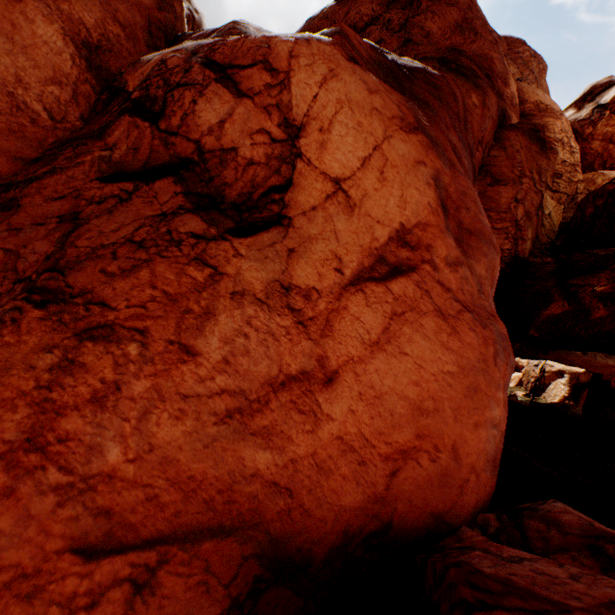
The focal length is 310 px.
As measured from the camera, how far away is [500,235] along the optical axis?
20.1 m

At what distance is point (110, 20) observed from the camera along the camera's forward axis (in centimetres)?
975

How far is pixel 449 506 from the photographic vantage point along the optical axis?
276 inches

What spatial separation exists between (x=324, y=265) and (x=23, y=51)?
1010cm

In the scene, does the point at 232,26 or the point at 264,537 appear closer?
the point at 264,537

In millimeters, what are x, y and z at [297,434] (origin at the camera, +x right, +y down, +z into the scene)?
(-190, 2399, 5793)

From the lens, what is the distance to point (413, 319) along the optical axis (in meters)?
7.18

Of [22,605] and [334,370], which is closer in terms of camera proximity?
[22,605]

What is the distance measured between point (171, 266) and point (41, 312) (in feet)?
7.08

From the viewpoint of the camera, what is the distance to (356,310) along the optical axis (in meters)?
6.60

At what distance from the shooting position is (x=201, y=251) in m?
6.29

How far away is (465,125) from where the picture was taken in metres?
12.1

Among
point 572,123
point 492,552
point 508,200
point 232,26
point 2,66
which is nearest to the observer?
point 492,552

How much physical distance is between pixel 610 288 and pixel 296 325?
18019mm

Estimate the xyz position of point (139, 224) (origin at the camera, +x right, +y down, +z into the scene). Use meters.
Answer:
(-3.66, -1.81, 6.70)

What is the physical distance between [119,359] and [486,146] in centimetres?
2368

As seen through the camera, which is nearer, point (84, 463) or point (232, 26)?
point (84, 463)

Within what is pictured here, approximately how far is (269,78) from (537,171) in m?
21.5

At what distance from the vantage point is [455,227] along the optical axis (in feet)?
28.9

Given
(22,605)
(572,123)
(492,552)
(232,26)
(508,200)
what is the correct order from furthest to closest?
(572,123) > (508,200) > (232,26) > (492,552) > (22,605)

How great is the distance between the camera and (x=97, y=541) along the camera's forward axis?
13.9ft

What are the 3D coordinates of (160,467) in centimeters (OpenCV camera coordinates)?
(-230, 251, 482)

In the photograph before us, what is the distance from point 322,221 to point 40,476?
6.73 metres
